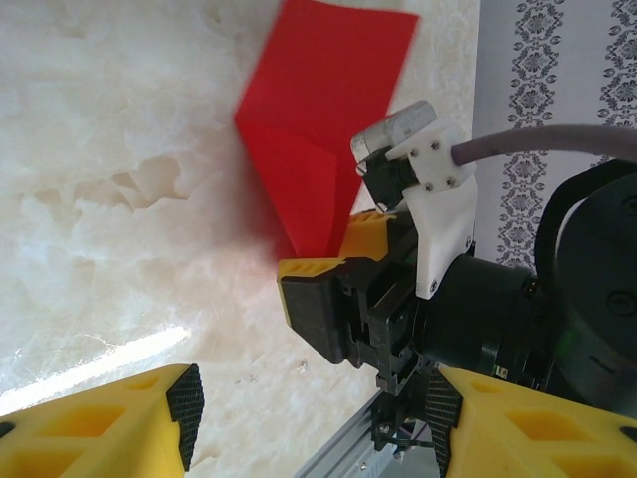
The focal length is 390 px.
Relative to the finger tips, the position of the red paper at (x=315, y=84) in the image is higher.
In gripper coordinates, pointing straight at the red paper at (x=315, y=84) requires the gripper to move up.
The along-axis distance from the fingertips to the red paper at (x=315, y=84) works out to 21 cm.
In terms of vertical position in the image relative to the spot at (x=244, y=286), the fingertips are further down.
